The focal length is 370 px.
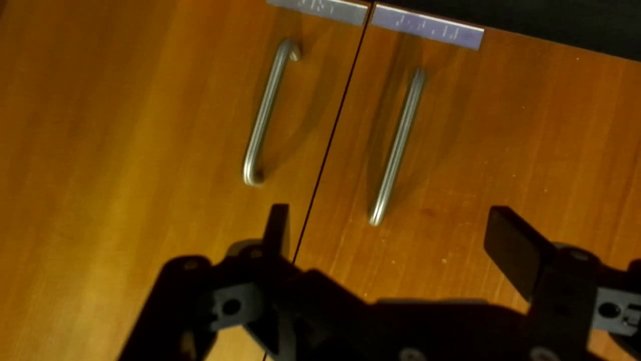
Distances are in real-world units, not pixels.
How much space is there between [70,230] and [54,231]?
0.014 metres

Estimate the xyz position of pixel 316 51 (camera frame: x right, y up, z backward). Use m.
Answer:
(-0.003, 0.094, -0.269)

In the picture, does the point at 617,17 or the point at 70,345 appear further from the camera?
the point at 617,17

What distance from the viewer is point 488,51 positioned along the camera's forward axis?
25.1 centimetres

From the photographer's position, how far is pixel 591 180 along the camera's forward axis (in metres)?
0.237

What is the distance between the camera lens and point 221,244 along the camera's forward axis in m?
0.268

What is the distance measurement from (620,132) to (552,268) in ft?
0.633

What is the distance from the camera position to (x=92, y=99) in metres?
0.292

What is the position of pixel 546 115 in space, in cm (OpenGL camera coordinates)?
(14.9, 4.3, -24.3)

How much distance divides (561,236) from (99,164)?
0.334 metres

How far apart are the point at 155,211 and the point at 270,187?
0.090m

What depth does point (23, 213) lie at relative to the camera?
0.294 meters

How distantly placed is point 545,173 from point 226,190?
8.62 inches

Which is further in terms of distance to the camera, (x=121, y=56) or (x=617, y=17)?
(x=617, y=17)

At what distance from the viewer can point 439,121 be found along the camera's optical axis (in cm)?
25.2

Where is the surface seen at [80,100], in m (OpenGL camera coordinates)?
(-0.192, 0.064, -0.294)

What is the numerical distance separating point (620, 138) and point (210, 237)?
0.284 meters

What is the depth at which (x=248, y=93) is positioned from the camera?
27.5 centimetres

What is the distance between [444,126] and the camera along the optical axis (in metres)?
0.251

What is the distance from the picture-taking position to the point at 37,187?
294 millimetres

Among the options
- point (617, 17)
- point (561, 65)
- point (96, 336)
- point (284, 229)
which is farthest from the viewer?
point (617, 17)

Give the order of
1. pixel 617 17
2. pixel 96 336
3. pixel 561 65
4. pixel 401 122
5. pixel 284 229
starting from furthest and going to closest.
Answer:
pixel 617 17 → pixel 96 336 → pixel 561 65 → pixel 401 122 → pixel 284 229

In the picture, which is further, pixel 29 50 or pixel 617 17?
pixel 617 17
